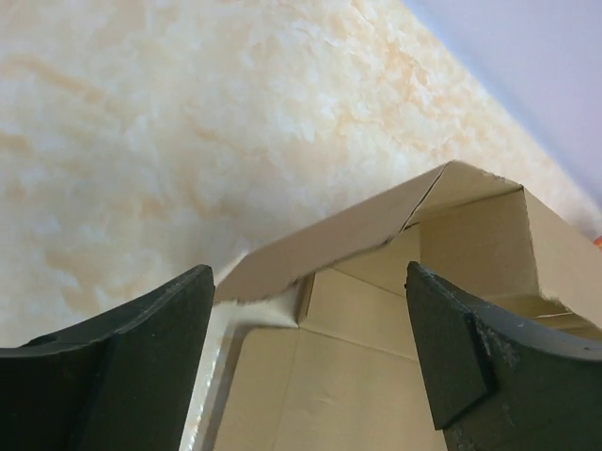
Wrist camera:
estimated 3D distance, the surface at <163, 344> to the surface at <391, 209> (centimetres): 11.1
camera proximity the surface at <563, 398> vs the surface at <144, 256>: surface at <563, 398>
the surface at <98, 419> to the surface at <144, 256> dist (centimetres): 18.9
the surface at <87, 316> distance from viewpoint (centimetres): 22.2
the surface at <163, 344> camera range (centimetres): 10.1
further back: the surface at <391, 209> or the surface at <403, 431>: surface at <403, 431>
